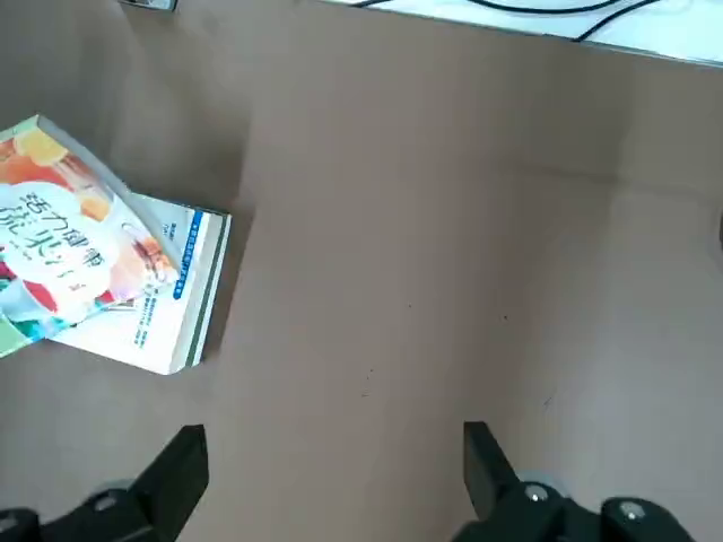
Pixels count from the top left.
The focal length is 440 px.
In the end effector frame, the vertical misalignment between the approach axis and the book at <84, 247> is 5 cm up.
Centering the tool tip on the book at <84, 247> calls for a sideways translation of 23 cm to the left.
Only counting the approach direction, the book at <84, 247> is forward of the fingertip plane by 22 cm.
